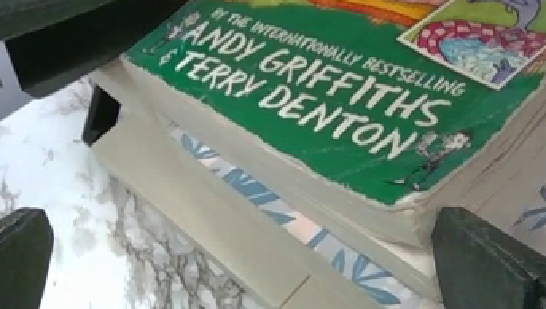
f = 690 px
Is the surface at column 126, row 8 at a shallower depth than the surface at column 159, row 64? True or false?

false

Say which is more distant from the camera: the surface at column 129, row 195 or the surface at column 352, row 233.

the surface at column 129, row 195

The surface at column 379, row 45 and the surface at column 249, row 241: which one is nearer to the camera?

the surface at column 379, row 45

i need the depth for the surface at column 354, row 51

around 19.0 cm

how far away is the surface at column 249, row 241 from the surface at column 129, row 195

around 14.7 cm

